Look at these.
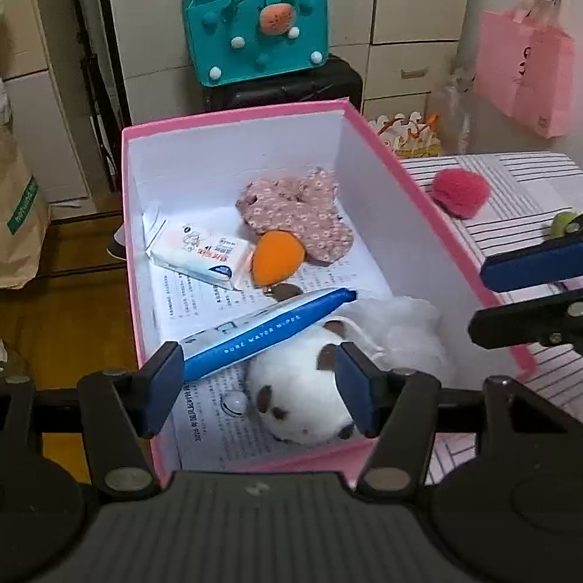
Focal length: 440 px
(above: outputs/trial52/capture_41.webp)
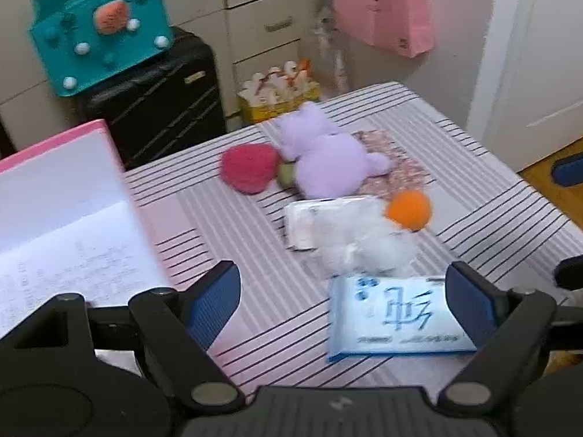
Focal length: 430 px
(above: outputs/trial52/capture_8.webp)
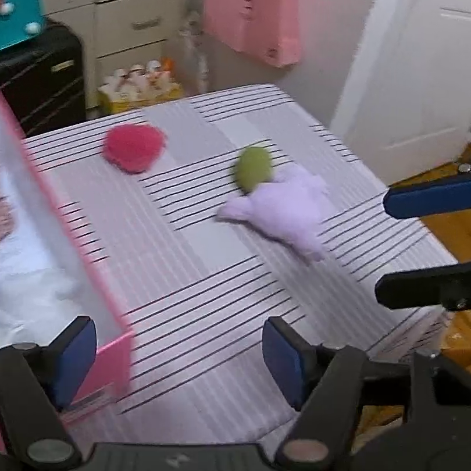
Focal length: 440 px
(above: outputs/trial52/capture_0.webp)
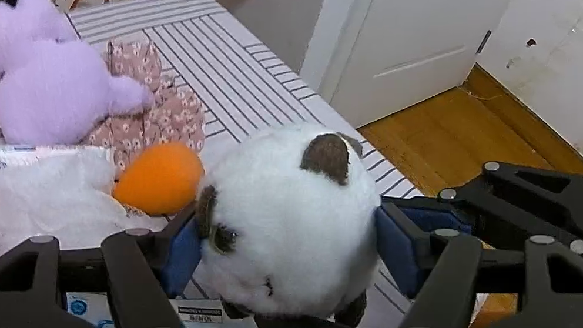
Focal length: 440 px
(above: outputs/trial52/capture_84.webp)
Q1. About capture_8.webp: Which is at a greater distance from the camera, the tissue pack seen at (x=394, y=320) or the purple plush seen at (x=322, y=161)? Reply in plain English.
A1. That's the purple plush.

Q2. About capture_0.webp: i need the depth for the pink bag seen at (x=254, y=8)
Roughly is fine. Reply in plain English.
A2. The camera is 994 mm from the pink bag seen at (x=254, y=8).

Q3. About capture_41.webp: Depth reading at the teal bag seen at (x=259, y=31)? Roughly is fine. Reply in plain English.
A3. Estimated at 825 mm.

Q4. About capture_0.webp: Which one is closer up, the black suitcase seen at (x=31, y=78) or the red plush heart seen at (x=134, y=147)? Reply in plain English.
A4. Closer: the red plush heart

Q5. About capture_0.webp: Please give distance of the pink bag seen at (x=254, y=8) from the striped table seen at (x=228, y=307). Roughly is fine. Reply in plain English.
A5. Close to 894 mm.

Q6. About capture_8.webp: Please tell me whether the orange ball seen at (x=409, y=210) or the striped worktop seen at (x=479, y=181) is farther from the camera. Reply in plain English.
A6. The striped worktop, it's more distant.

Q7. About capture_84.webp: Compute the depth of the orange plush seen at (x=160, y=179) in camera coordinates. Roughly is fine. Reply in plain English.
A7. Approximately 221 mm.

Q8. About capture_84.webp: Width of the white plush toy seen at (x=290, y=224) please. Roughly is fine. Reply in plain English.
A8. Maybe 57 mm.

